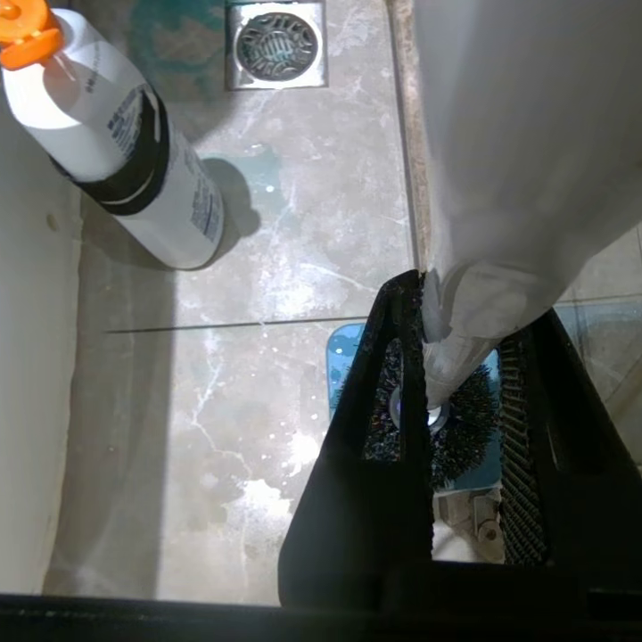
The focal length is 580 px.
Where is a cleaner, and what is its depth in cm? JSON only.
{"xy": [127, 168], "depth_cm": 36.3}
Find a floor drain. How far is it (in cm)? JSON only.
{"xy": [275, 42], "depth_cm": 57.6}
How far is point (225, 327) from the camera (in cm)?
50.9
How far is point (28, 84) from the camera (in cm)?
29.2
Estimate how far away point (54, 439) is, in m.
0.469
